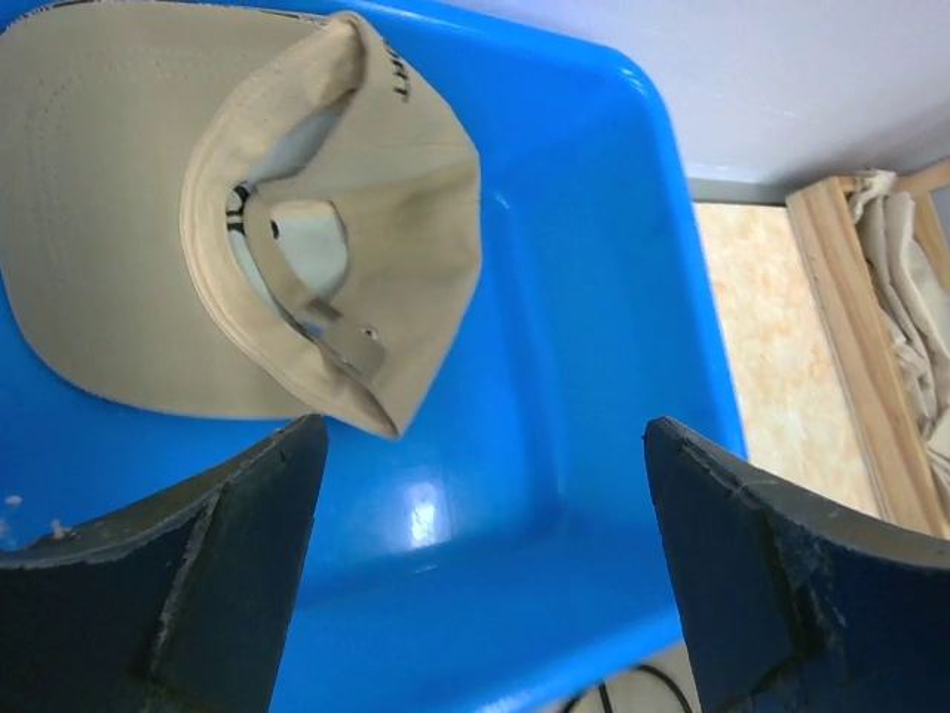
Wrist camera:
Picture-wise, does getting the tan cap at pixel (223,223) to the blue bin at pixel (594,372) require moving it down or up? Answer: down
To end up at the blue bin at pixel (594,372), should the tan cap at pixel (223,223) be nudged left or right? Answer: right
